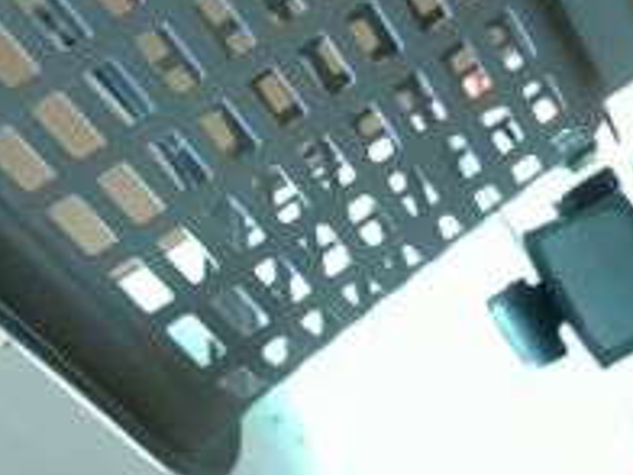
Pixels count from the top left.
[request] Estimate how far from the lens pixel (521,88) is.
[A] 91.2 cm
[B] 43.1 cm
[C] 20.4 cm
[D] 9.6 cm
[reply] B
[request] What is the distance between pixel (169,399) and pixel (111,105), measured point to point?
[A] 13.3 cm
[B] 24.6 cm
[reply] A
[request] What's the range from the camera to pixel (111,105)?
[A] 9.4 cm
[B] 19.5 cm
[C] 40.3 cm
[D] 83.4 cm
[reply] C
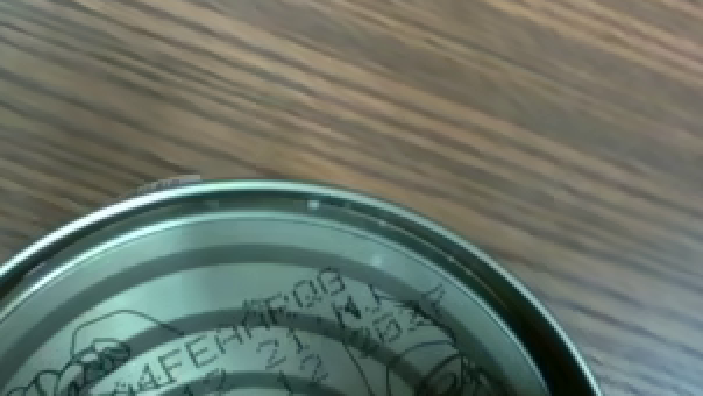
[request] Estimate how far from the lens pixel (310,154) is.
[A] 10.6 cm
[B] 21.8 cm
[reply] A
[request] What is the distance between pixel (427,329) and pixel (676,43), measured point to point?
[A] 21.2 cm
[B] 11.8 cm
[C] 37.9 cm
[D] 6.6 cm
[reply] D
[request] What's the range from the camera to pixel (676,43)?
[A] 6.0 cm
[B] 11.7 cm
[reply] B
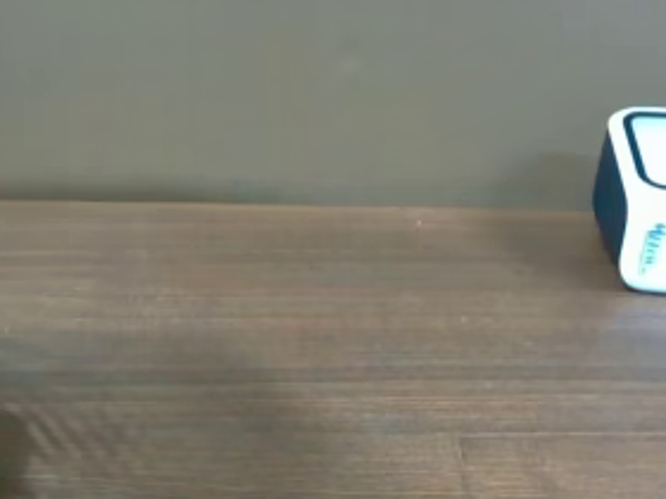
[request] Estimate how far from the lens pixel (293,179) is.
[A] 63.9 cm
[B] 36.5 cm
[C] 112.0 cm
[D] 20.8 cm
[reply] A
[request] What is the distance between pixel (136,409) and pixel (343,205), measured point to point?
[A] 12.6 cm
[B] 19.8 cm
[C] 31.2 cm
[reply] C
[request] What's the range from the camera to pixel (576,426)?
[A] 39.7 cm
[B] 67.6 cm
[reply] A
